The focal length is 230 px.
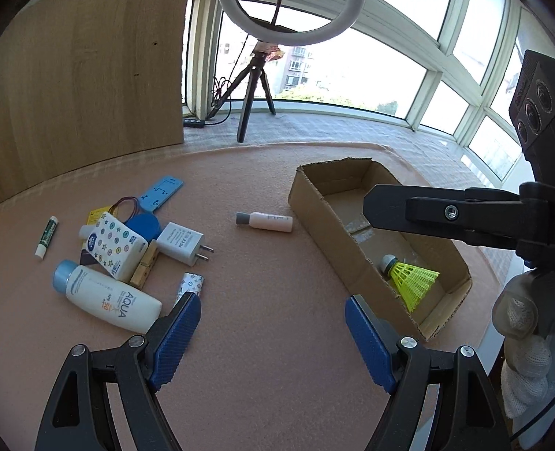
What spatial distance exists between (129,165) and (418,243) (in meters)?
0.510

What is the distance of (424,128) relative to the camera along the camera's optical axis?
2.994 feet

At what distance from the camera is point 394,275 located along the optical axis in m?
0.252

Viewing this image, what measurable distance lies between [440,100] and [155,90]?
1.287 m

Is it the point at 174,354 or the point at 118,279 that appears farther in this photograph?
the point at 118,279

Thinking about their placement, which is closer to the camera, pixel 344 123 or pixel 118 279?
pixel 118 279

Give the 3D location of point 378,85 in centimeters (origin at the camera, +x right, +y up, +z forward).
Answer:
(38.0, 52.7, 66.3)

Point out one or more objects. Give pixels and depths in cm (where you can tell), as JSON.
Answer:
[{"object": "AQUA sunscreen bottle", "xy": [107, 301], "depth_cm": 16.3}, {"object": "lip balm stick", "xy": [47, 237]}, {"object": "small patterned lighter", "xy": [189, 284], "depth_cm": 21.2}, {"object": "star-patterned pack", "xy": [116, 246], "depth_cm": 19.4}, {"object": "white charger plug", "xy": [182, 244], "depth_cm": 22.7}, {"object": "cardboard box", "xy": [331, 226], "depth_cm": 24.8}]

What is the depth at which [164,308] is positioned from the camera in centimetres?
19.9

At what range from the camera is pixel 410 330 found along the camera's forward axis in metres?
0.171

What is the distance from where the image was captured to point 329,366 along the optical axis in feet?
0.629

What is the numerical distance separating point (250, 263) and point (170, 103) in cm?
32.3

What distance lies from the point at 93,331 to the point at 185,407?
0.125m

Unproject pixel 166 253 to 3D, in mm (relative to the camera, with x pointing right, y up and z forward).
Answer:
(-125, -31, 231)

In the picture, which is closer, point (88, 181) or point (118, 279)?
point (118, 279)

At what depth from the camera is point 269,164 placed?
1.279 ft

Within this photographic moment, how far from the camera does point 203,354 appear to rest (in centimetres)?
17.9

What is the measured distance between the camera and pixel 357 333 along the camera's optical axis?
3.62 inches
